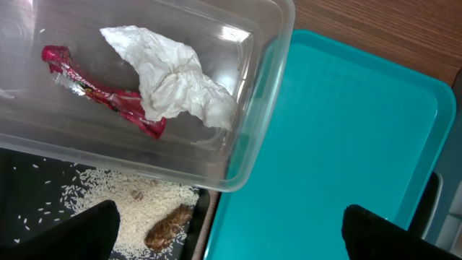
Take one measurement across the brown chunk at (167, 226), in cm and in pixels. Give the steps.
Actual size ≈ 2.7 cm
Endpoints: (160, 220), (176, 233)
Size in pixels = √((176 − 160)² + (233 − 220)²) = 21 px
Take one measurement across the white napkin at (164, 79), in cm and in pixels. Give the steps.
Actual size ≈ 8.1 cm
Endpoints: (142, 98), (196, 54)
Size in pixels = √((196 − 142)² + (98 − 54)²) = 70 px
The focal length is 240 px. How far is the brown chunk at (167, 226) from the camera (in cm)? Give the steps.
Depth = focal length × actual size ÷ size in pixels = 240 × 2.7 ÷ 21 = 30.9 cm
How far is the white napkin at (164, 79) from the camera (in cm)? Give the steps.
Depth = focal length × actual size ÷ size in pixels = 240 × 8.1 ÷ 70 = 27.8 cm
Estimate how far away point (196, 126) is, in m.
0.304
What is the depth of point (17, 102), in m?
0.273
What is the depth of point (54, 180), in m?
0.290
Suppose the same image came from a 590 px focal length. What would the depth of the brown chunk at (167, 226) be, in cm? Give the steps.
Depth = focal length × actual size ÷ size in pixels = 590 × 2.7 ÷ 21 = 75.9 cm
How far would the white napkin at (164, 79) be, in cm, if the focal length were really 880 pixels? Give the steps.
Depth = focal length × actual size ÷ size in pixels = 880 × 8.1 ÷ 70 = 101.8 cm
